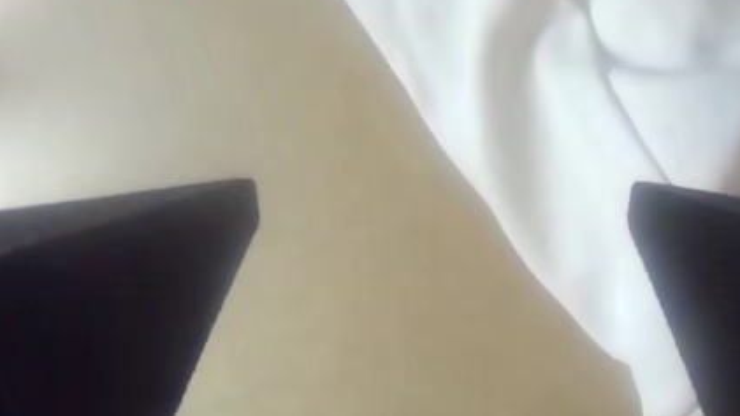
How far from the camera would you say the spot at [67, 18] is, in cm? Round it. The distance from the camera to the spot at [67, 18] comes out to 32cm.
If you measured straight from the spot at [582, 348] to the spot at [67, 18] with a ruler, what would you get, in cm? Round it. The real-world distance between the spot at [582, 348] and the spot at [67, 18] is approximately 33cm.
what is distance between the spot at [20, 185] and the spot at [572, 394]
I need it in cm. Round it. Between the spot at [20, 185] and the spot at [572, 394], the distance is 33cm.
